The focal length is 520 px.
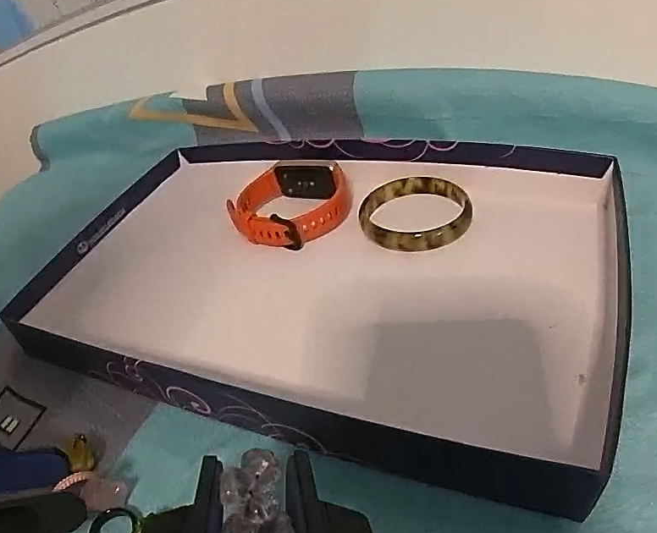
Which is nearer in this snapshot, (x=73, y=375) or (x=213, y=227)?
(x=73, y=375)

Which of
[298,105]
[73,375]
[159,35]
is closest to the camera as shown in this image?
[73,375]

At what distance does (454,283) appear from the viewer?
0.23 metres

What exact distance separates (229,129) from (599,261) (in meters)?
0.33

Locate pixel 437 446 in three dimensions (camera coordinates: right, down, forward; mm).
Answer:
(33, 51, 142)

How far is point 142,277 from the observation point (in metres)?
0.29

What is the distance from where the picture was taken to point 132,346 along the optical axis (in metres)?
0.25

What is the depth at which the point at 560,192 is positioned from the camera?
0.871 ft

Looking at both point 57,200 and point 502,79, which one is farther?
point 57,200

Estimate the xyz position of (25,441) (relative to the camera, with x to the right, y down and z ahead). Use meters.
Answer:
(-0.147, 0.083, 0.212)

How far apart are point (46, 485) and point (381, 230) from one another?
0.19 metres

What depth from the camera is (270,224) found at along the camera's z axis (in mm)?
277

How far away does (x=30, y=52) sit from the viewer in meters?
0.51

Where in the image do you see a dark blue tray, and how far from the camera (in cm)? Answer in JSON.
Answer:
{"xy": [384, 436], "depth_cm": 15.1}

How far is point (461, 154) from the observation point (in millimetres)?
284

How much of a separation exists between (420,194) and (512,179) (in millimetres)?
56

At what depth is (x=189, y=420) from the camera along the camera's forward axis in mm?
205

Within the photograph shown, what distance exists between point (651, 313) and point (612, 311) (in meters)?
0.02

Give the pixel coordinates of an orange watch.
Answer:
[295,211]

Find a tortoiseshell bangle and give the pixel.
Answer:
[416,216]
